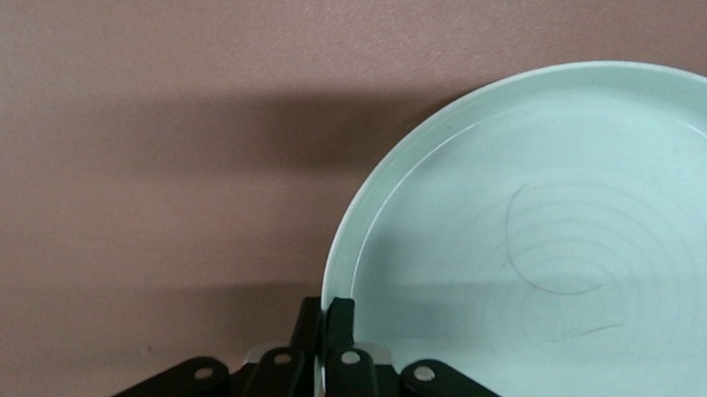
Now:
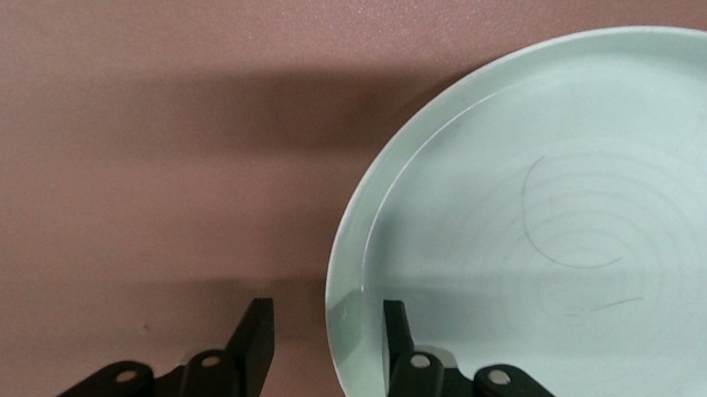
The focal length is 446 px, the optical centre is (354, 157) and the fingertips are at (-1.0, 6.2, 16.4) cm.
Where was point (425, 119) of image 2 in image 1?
[412, 144]
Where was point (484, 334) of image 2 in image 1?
[470, 356]
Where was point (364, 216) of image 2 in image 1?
[356, 233]
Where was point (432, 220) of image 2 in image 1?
[420, 242]
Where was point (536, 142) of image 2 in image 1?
[520, 171]
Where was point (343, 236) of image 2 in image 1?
[337, 252]
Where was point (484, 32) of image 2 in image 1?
[475, 65]
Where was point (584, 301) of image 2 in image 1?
[566, 327]
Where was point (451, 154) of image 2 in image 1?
[439, 179]
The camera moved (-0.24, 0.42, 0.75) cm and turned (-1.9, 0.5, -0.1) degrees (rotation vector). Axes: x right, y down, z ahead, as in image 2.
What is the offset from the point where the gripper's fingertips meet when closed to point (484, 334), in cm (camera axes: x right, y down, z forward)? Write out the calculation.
Match in image 1: (470, 356)
Lens distortion: small, but there's too little parallax to triangulate reliably
Depth ≈ 16.2 cm
Right of the camera = (x - centre x) × depth / focal length = (484 - 354) × 16.2 / 446 = 4.7 cm
Down from the camera = (y - centre y) × depth / focal length = (334 - 157) × 16.2 / 446 = 6.4 cm
Offset = (right, down, depth) - fingertips = (4.7, 6.4, 16.2) - (-1.0, 6.2, 16.4) = (5.7, 0.2, -0.2) cm
Would closing now pinch that exact spot? no
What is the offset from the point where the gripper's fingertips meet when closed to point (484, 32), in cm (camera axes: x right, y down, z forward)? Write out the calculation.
Match in image 1: (475, 65)
Lens distortion: small
Corrected for the turn = (475, 65) rotated by (1.9, -0.5, 0.1) degrees = (472, 50)
Disparity in y = 50 - 32 = 18 px
Pixels from centre = 50 - 157 = -107 px
Depth = (focal length × move down - pixels from centre × move ahead) / disparity = (446 × 0.42 - (-107) × 0.75) / 18 = (187.32 - (-80.25)) / 18 = 267.57 / 18 = 14.9 cm
Right of the camera = (x - centre x) × depth / focal length = (484 - 354) × 14.9 / 446 = 4.3 cm
Down from the camera = (y - centre y) × depth / focal length = (32 - 157) × 14.9 / 446 = -4.2 cm
Offset = (right, down, depth) - fingertips = (4.3, -4.2, 14.9) - (-1.0, 6.2, 16.4) = (5.3, -10.4, -1.5) cm
Would closing now pinch that exact spot? no
